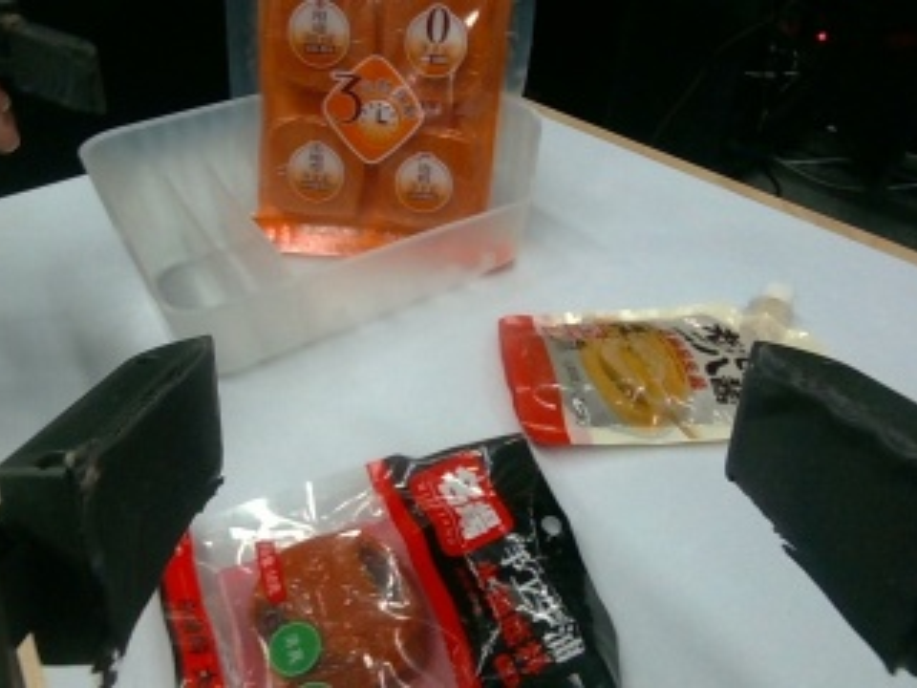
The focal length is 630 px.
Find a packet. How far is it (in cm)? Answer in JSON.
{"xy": [394, 577], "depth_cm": 22.0}
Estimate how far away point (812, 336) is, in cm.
33.6
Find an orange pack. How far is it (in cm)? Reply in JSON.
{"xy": [379, 70], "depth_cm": 36.1}
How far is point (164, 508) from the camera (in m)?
0.076
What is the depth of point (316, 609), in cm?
21.0
